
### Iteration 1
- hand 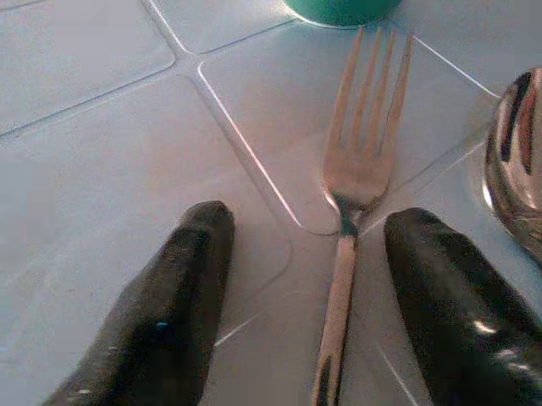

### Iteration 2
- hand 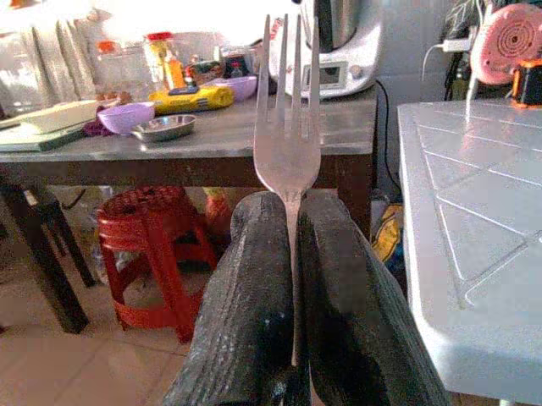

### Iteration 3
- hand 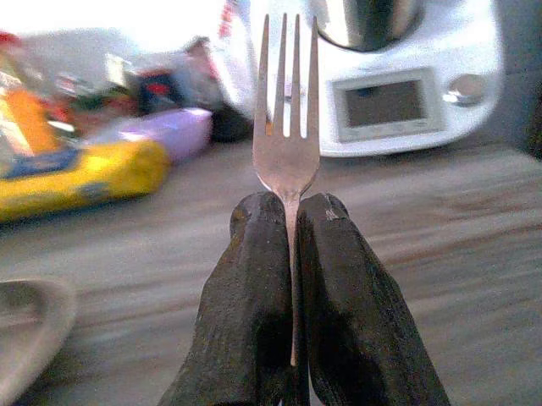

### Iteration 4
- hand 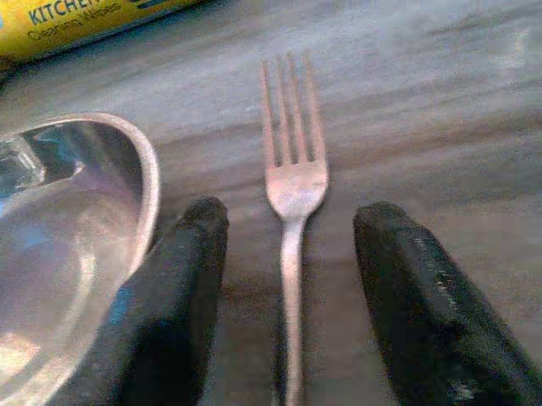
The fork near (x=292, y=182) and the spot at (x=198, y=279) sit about 6 centimeters from each other.
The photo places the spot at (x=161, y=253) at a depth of 7 centimeters.
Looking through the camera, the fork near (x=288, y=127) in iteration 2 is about 13 centimeters away.
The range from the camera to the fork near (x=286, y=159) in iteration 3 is 12 centimeters.
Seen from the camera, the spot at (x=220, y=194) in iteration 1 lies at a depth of 11 centimeters.
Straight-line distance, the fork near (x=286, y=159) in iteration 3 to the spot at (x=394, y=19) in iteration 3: 37 centimeters.
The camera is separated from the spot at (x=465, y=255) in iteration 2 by 27 centimeters.
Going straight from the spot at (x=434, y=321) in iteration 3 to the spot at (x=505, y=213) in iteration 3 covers 14 centimeters.
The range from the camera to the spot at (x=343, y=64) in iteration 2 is 91 centimeters.
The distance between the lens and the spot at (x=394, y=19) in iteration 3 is 40 centimeters.
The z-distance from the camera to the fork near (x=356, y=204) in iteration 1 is 11 centimeters.
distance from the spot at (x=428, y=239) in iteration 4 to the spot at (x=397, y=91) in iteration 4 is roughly 8 centimeters
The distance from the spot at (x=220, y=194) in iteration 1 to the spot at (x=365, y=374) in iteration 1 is 7 centimeters.
